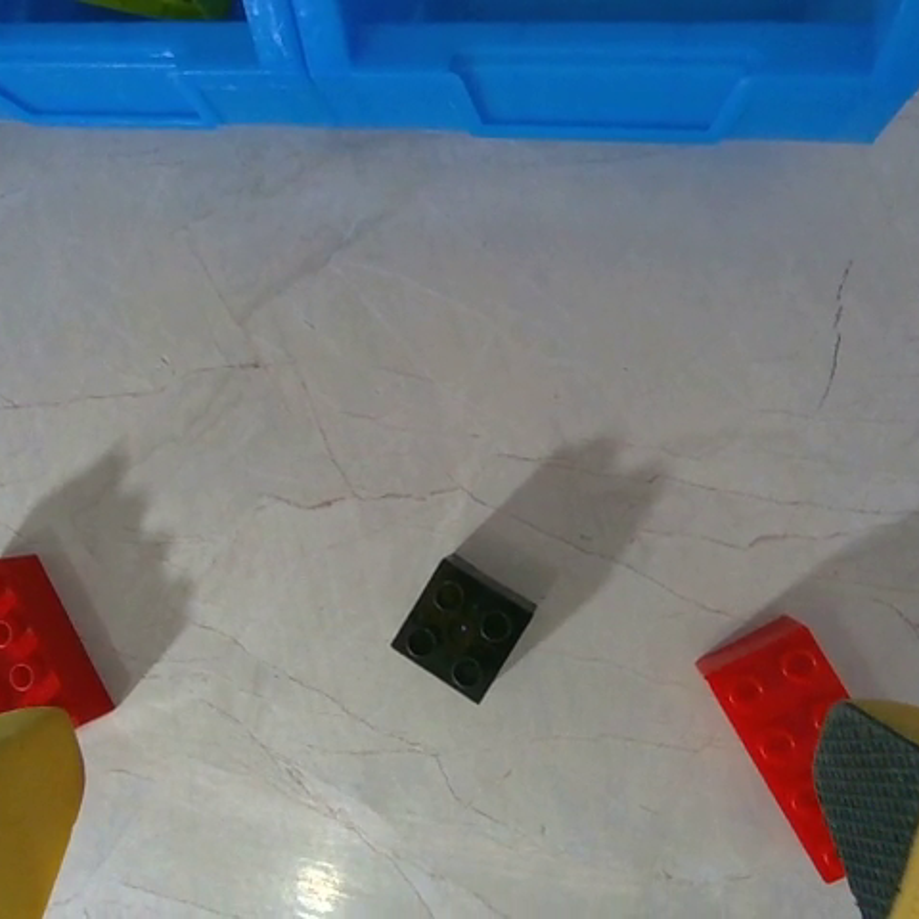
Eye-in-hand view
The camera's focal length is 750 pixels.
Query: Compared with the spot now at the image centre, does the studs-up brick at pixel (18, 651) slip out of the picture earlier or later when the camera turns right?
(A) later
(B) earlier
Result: B
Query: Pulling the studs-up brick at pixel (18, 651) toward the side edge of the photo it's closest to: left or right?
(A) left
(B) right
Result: A
